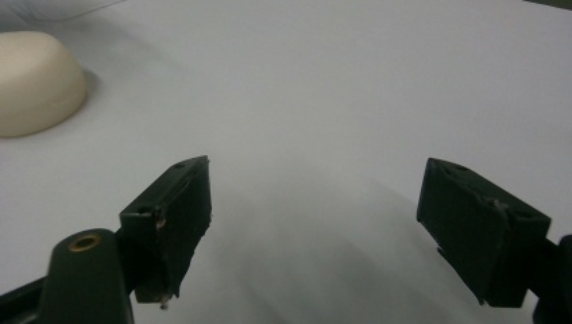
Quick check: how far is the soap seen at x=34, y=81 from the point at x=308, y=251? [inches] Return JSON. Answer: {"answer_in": 6.9}
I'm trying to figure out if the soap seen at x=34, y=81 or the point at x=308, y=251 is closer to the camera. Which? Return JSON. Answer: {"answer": "point at x=308, y=251"}
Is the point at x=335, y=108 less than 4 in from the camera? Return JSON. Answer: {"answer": false}
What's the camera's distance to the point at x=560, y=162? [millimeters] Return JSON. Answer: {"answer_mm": 174}
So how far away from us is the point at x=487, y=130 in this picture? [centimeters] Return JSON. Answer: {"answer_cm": 19.1}
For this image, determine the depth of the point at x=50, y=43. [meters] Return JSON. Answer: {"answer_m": 0.169}
